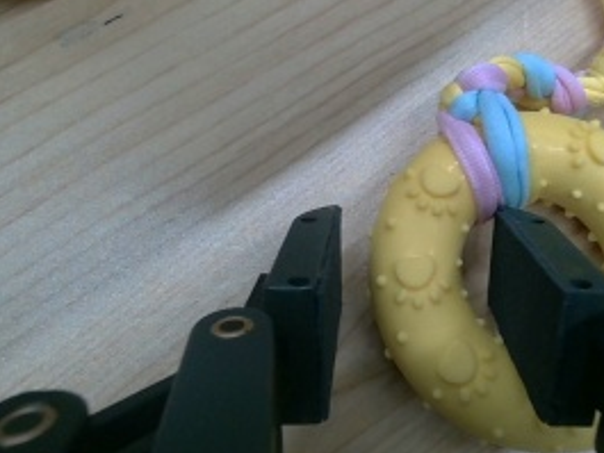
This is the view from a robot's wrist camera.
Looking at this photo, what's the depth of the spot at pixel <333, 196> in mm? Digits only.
117
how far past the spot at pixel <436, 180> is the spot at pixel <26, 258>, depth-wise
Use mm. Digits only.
37
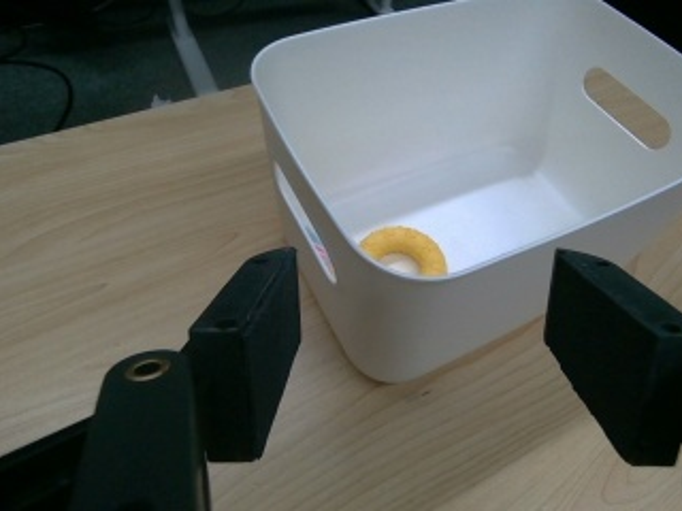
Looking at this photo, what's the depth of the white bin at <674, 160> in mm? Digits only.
298
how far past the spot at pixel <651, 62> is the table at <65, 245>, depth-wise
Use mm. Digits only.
66
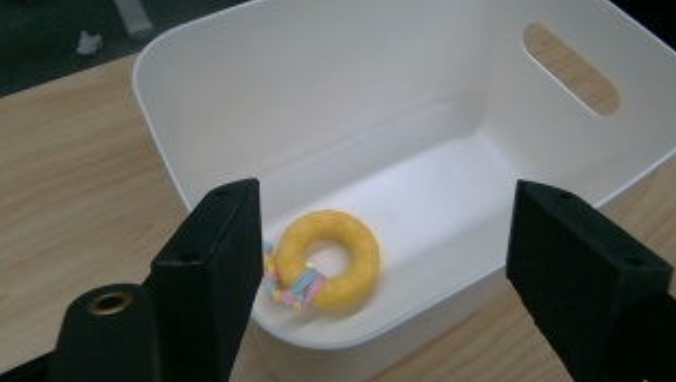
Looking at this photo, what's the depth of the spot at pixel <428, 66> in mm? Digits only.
372
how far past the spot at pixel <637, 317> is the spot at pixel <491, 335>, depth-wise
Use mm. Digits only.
241
